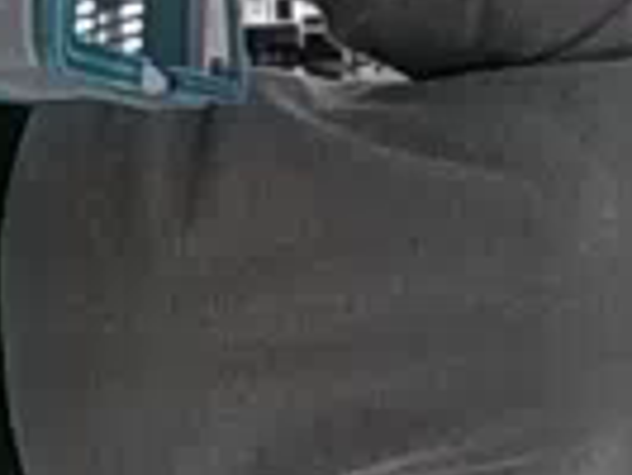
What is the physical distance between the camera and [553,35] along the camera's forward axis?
2.339ft

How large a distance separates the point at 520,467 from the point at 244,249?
0.241m

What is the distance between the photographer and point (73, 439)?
69.0 cm

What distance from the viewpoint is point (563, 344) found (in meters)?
0.700

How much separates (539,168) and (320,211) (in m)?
0.148

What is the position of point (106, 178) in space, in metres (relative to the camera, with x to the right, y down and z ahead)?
(-0.142, -0.040, 0.694)

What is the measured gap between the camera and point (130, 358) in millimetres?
682

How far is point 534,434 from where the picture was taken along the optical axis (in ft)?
2.294

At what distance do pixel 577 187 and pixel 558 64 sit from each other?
3.47 inches

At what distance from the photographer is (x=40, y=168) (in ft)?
2.282

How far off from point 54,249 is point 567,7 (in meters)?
0.381

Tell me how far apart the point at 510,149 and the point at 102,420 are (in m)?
0.329

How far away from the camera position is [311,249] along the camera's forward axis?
0.682m

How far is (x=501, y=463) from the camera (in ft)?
2.308

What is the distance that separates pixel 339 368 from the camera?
685mm

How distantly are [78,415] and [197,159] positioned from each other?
19.2 cm

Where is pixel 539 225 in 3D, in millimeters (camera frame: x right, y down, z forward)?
(146, -7, 691)

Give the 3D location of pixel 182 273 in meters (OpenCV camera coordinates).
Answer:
(-0.089, 0.024, 0.682)
